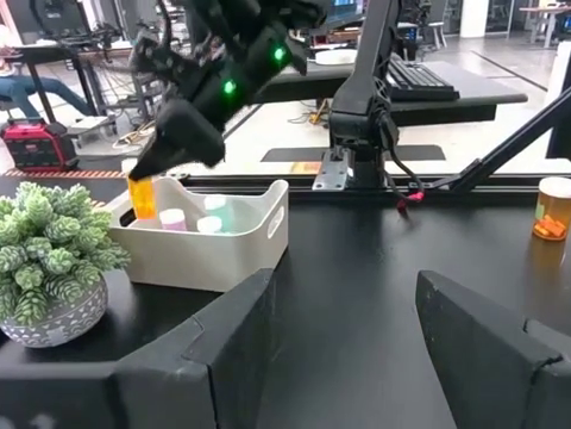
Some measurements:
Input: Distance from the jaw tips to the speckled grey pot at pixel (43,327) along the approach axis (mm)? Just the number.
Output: 190
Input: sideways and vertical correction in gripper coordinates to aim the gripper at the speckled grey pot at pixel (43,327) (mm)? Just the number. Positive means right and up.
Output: (-251, -152)
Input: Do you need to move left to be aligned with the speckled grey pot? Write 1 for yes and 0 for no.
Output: 1
